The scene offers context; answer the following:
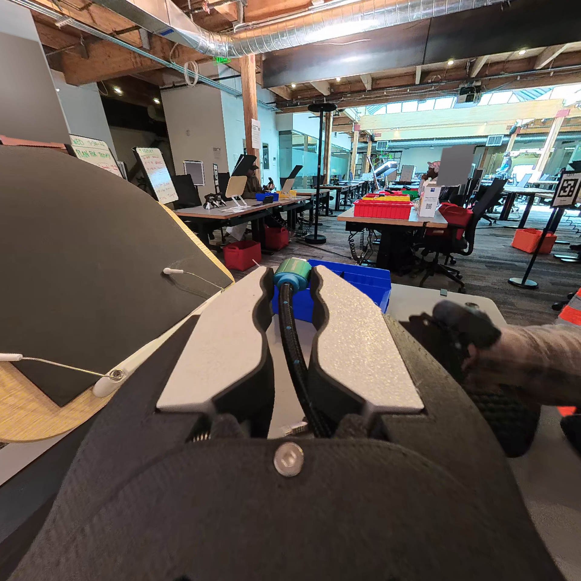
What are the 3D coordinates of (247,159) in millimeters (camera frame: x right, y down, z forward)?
(-447, -1380, 2565)

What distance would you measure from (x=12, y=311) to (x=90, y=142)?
1395 mm

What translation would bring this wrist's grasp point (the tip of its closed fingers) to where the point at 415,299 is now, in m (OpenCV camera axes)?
(0.383, 0.037, 0.607)

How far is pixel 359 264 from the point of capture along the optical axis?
2903 mm

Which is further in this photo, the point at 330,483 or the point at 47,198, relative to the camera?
the point at 47,198

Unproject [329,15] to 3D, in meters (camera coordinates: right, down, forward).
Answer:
(0.468, -3.339, 2.957)

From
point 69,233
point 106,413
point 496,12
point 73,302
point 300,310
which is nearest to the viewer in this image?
point 106,413

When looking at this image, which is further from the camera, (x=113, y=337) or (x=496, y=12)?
(x=496, y=12)

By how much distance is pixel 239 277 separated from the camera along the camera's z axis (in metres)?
2.813

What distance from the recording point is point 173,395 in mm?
65

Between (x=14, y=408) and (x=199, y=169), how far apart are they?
3821 mm

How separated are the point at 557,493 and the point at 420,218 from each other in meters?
1.769

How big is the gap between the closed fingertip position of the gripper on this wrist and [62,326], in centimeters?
25.1

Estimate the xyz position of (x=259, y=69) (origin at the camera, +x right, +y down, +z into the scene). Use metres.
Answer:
(-0.576, -4.073, 4.485)

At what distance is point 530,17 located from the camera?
8.986ft

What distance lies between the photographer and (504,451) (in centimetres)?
33.5

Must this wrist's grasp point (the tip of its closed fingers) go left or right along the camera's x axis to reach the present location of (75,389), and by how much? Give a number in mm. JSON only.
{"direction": "left", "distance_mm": 197}

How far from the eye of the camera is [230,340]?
0.081 meters

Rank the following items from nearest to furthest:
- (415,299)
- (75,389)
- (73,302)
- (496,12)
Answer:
(75,389), (73,302), (415,299), (496,12)

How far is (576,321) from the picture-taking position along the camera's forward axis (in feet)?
3.577

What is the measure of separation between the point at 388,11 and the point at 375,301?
387.4 centimetres

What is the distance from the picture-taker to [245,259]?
295.9 cm

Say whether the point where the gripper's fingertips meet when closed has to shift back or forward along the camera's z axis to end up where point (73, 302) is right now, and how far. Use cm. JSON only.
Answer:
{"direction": "forward", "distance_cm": 11.7}

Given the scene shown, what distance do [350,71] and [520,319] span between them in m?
3.954

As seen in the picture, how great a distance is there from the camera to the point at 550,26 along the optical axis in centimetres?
271.2

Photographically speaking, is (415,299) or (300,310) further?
(415,299)

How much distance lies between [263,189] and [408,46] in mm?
2665
